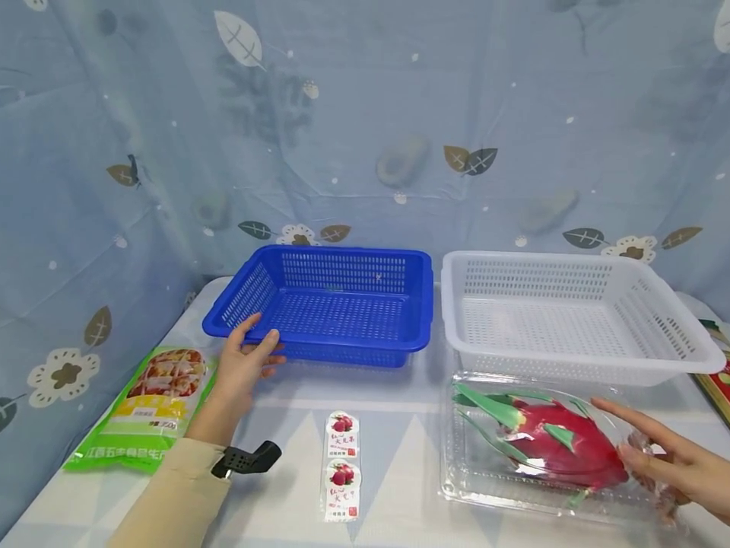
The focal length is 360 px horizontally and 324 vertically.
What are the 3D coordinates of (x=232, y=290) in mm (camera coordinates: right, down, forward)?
(-228, 31, 614)

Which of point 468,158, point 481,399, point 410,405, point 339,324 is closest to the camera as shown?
point 481,399

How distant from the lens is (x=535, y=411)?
0.425 meters

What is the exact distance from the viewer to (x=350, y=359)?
1.976 ft

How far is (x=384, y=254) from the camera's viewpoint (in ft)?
2.294

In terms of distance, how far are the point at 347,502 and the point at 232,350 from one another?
25.0 cm

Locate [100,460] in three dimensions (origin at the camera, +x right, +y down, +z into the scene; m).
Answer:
(-0.347, 0.271, 0.469)

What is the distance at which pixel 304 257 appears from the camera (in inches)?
28.96

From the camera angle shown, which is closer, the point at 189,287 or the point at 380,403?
the point at 380,403

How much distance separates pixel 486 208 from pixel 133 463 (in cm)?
67.7

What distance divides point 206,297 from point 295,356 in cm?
30.2

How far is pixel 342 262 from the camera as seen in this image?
2.383 feet

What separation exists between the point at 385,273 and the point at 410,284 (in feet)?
0.177

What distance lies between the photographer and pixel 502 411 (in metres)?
0.424

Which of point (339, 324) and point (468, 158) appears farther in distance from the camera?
point (339, 324)

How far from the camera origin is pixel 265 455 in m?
0.407

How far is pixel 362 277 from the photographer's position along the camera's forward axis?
736 mm

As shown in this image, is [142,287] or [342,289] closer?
[142,287]

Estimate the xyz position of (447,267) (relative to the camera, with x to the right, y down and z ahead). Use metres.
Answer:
(0.148, -0.012, 0.640)

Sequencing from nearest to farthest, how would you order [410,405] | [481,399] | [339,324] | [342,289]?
[481,399], [410,405], [339,324], [342,289]

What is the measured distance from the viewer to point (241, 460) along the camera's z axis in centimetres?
39.8

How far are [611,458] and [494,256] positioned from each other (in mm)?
401

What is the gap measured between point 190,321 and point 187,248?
0.176 m
